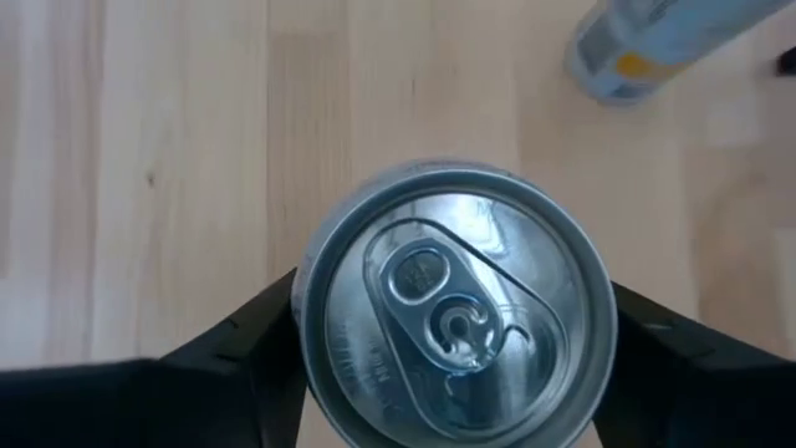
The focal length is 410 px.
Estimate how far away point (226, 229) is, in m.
0.220
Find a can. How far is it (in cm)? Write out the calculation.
Pixel: (454, 309)
Edge pixels: (292, 304), (613, 304)
Apparent size = 613 - 292 = 321 px
Actual size ≈ 6.1 cm
Distance = focal length × actual size / apparent size = 410 × 6.1 / 321 = 7.8 cm
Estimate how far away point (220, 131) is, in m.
0.226
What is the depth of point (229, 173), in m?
0.224
